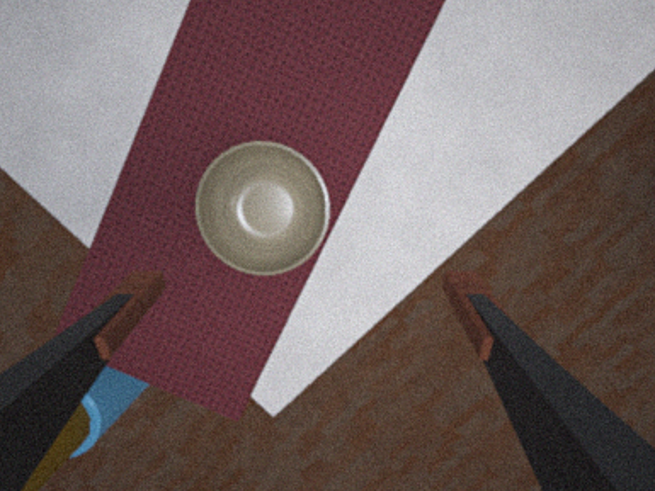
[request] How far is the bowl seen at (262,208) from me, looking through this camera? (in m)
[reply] I'd estimate 0.342m.
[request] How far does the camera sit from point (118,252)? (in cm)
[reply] It's roughly 35.2cm from the lens.
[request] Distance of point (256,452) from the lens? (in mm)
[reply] Roughly 1375mm.
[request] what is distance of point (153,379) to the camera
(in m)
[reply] Roughly 0.373m from the viewpoint.
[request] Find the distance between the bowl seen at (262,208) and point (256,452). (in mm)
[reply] That's roughly 1375mm.
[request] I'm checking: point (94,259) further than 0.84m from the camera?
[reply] No
